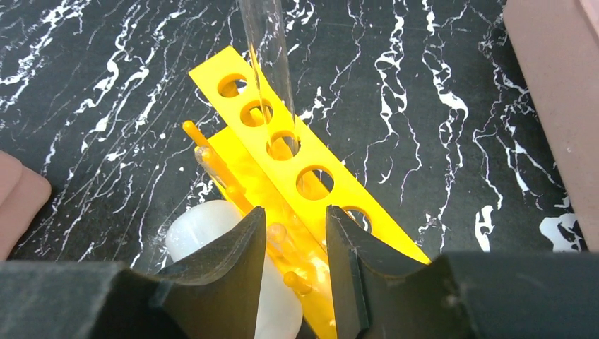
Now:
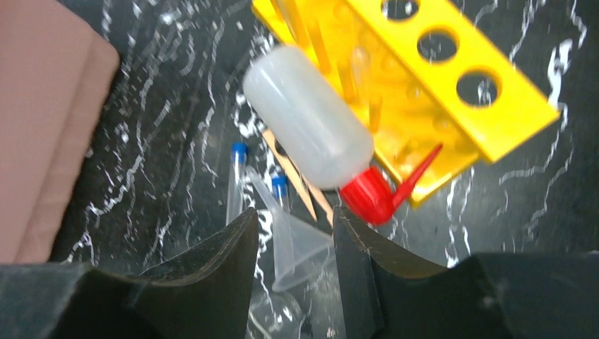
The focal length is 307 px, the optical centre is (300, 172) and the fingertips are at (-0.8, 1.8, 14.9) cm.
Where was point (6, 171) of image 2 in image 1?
out of view
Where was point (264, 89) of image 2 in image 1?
[184, 244]
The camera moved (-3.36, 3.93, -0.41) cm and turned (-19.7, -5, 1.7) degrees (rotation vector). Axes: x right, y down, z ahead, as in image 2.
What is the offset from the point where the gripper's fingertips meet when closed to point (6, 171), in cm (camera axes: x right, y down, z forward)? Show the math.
Same point in image 1: out of view, so can't triangulate
Depth by eye ~ 23.9 cm
Right of the camera ~ -23.1 cm
Down from the camera ~ -0.1 cm
From the fingertips = (right, down, depth) - fingertips = (-23.1, -0.1, 23.9) - (-0.8, 1.8, 14.9) = (-22.3, -1.9, 9.0) cm
Between the fingers? no
